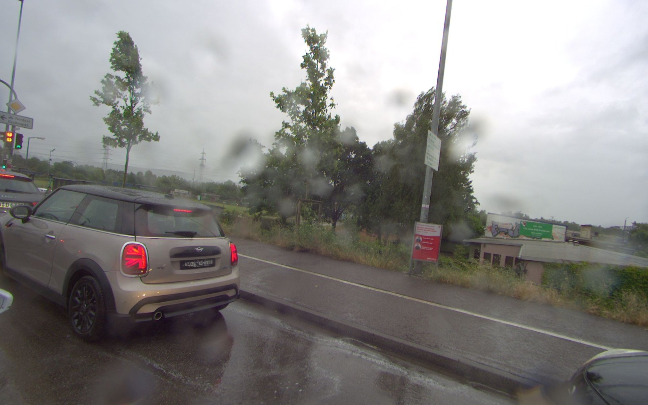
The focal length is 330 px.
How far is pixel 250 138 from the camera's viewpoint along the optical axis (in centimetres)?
4369

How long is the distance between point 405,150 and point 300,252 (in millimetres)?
25553

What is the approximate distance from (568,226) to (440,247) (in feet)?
163

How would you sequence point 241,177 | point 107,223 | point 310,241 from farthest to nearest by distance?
point 241,177 > point 310,241 > point 107,223

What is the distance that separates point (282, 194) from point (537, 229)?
3707 centimetres

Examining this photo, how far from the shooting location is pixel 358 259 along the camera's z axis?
29.4 feet

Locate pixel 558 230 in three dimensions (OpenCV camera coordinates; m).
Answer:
(32.97, 2.60, 47.12)

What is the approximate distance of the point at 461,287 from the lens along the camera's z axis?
7.40 meters

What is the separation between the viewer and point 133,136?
55.2 feet

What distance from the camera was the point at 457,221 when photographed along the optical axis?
156 feet

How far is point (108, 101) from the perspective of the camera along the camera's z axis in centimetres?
1624

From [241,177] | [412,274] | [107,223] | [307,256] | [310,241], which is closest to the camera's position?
[107,223]

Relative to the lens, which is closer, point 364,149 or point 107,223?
point 107,223

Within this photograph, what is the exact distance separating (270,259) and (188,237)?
181 inches

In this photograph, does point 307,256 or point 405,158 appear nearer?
point 307,256

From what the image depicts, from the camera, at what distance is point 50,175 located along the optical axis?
19.5m

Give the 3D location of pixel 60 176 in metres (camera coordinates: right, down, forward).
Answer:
(-15.74, -2.00, 19.75)

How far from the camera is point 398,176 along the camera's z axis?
106 ft

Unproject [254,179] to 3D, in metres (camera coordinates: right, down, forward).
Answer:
(-9.23, -3.96, 43.24)

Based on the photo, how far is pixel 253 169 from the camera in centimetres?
4422

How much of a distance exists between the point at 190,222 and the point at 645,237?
3713 inches

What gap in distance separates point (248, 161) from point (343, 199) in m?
14.0

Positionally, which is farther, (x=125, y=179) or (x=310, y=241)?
(x=125, y=179)
